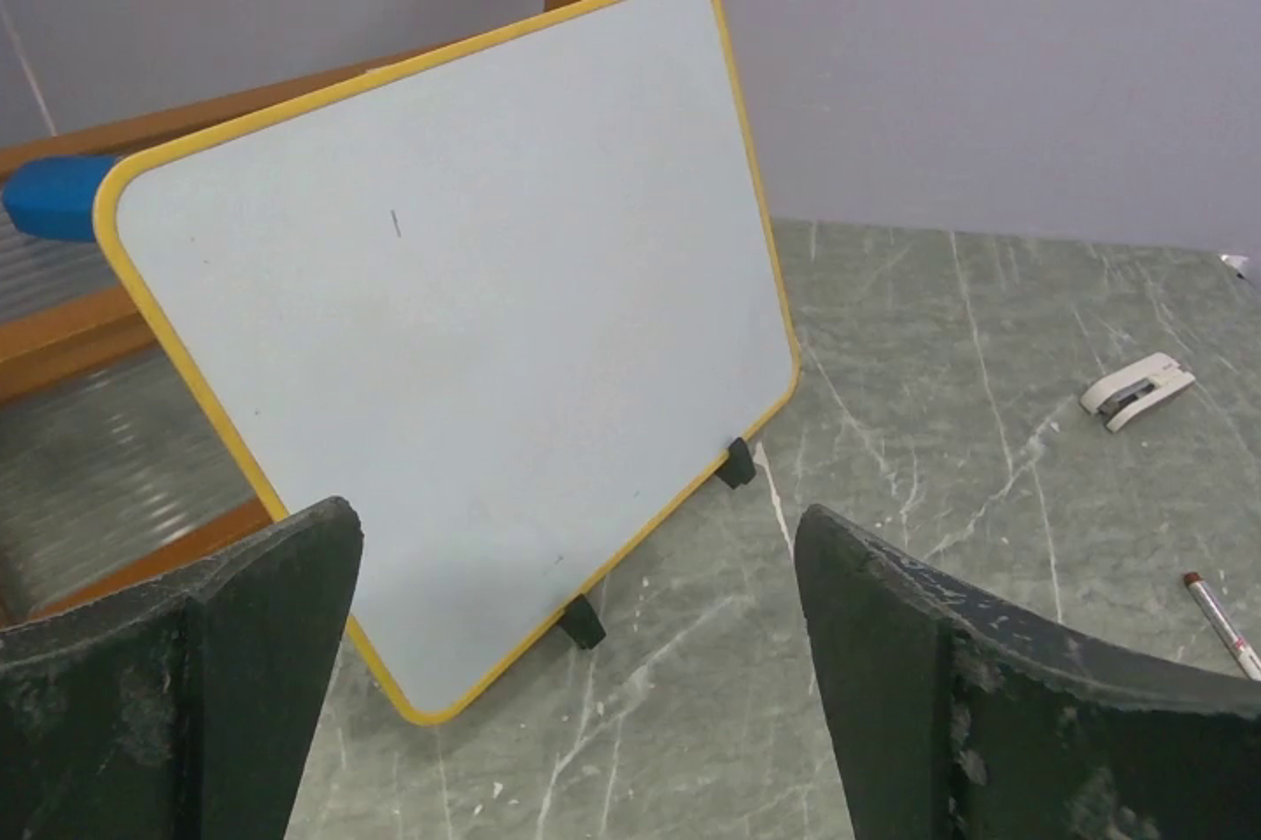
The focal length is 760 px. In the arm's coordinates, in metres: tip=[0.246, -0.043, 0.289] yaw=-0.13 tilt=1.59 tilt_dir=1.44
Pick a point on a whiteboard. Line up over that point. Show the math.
Whiteboard: pixel (443, 261)
Going straight down, the gripper lands at: (492, 836)
Gap right in the image ≈ -0.051 m
Gap up in the image ≈ 0.190 m
Image right, in the arm's axes = (cos(yaw), sin(yaw)) = (cos(-0.13), sin(-0.13)) = (0.992, -0.130)
Image up, in the arm's axes = (-sin(yaw), cos(yaw)) = (0.130, 0.992)
Move = gap right × image right + gap up × image up = -0.051 × (0.992, -0.130) + 0.190 × (0.130, 0.992) = (-0.026, 0.195) m
Goal = tip + move = (0.246, -0.043) + (-0.026, 0.195) = (0.220, 0.152) m
Distance to move = √((-0.026)² + 0.195²) = 0.197 m
Lined up before moving (within 0.02 m)? 0.197 ≥ 0.02, so no
